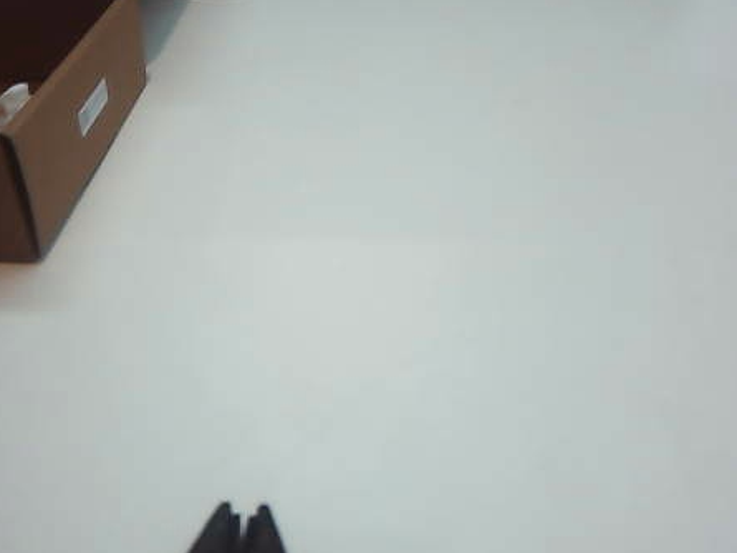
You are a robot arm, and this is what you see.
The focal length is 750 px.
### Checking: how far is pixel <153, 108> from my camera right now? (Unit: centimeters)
approx. 44.0 cm

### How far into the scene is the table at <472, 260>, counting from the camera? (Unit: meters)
approx. 0.334 m

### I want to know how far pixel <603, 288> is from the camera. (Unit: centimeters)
approx. 32.2 cm

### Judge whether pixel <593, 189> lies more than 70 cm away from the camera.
no

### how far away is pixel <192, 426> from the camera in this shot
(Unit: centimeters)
approx. 26.0 cm

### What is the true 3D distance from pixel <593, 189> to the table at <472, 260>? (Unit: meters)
approx. 0.087 m

